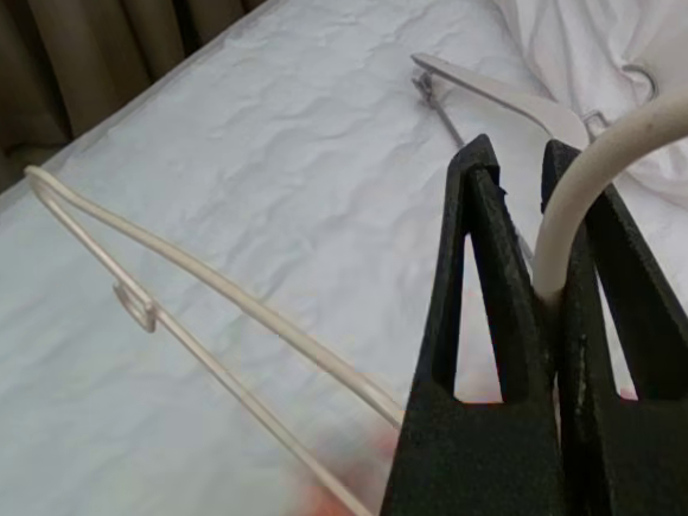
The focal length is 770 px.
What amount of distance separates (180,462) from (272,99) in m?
0.477

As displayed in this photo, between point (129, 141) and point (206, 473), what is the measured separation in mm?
449

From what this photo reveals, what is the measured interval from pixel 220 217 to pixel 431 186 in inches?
9.62

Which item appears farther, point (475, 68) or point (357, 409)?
point (475, 68)

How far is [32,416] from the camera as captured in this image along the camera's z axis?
773 millimetres

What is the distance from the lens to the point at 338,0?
1102mm

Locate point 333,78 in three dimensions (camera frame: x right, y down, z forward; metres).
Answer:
(-0.012, -0.239, 1.014)

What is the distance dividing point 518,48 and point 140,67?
98.3 cm

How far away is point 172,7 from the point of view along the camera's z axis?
66.20 inches

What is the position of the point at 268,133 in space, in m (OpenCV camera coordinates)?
(-0.091, -0.157, 0.972)

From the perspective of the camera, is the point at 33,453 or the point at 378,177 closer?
the point at 33,453

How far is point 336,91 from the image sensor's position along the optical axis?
3.290 ft

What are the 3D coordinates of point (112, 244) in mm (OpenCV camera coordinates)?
(-247, -17, 882)

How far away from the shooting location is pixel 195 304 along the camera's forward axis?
0.832 meters

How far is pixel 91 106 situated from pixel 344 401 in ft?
3.736

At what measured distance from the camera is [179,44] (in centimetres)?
172.1

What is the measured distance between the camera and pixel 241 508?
0.701 meters

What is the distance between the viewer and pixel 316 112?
0.983 m

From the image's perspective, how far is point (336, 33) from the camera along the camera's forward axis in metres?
1.064

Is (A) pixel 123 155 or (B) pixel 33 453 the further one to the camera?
(A) pixel 123 155

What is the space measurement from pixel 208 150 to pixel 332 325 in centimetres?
30.1
